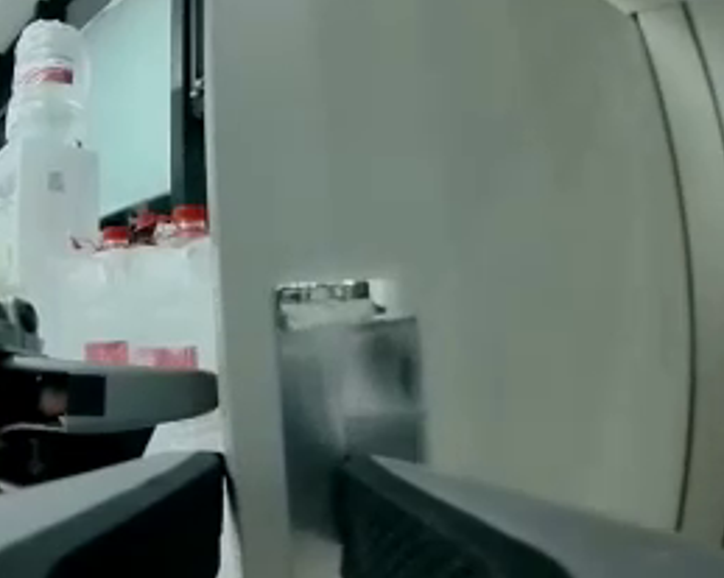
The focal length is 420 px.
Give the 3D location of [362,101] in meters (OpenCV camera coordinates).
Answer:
(0.001, -0.052, 0.112)

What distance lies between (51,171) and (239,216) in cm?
134.0

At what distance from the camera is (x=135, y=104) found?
66.09 inches

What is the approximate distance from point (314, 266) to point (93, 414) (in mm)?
135

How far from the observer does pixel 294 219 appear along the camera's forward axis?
0.106m

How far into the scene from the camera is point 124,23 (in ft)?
5.684

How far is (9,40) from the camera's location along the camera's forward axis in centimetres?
249.2

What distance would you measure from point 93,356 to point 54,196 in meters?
0.596

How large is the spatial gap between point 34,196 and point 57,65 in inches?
19.46

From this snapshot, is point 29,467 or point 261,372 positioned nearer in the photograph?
point 261,372

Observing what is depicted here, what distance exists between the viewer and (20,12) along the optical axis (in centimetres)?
223.2

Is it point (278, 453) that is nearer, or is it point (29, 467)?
point (278, 453)

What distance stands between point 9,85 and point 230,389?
428.2 centimetres

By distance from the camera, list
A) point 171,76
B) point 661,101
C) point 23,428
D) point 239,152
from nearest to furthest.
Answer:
1. point 239,152
2. point 23,428
3. point 661,101
4. point 171,76

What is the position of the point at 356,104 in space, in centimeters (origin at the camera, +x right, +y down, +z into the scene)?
(0.0, -5.1, 11.2)

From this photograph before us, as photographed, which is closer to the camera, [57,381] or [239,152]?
[239,152]

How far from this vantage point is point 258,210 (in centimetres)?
10.2

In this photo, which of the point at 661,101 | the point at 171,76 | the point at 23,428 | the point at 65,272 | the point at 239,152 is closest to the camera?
the point at 239,152

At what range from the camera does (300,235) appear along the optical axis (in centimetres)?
10.6

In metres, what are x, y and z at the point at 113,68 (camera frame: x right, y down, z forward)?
(-1.283, -1.157, 1.781)

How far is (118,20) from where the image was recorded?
1.762 m

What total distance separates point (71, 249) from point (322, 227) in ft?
3.482

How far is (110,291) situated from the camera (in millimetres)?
801
